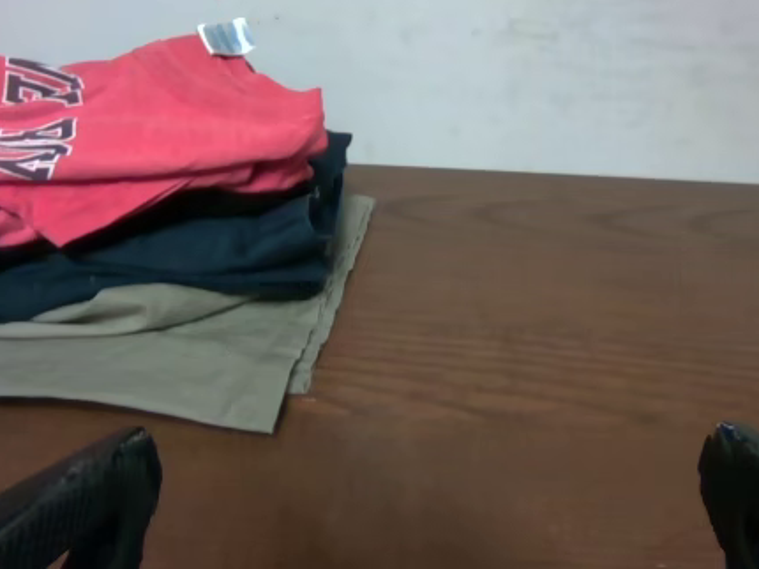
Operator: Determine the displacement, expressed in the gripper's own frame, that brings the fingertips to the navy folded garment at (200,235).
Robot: Left: 137 mm, then down: 67 mm, then forward: 235 mm.
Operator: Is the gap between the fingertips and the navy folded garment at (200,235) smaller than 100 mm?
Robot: No.
